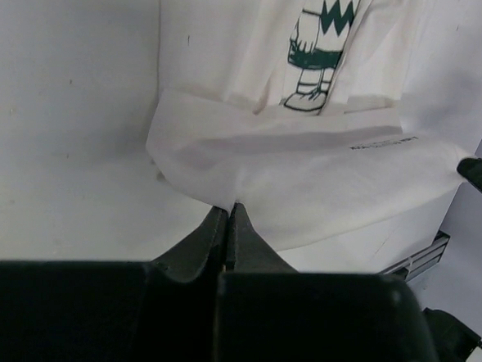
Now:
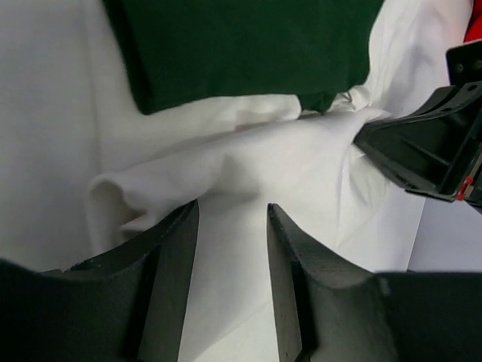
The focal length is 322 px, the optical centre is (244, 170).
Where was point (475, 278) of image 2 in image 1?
on the gripper
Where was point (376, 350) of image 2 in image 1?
on the gripper
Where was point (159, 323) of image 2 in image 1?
on the gripper
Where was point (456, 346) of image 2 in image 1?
on the gripper
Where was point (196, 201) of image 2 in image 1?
moved
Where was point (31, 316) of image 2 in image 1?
on the gripper
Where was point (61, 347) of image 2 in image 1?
on the gripper
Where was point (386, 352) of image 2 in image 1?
on the gripper
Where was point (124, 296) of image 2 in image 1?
on the gripper
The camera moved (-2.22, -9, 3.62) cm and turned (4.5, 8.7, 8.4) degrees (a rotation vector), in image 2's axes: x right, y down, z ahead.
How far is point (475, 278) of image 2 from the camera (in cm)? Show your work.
Match in image 1: it moves with the camera, so can't triangulate
Depth: about 3.3 cm
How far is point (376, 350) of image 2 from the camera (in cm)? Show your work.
Match in image 1: it moves with the camera, so can't triangulate
Depth: about 3.4 cm
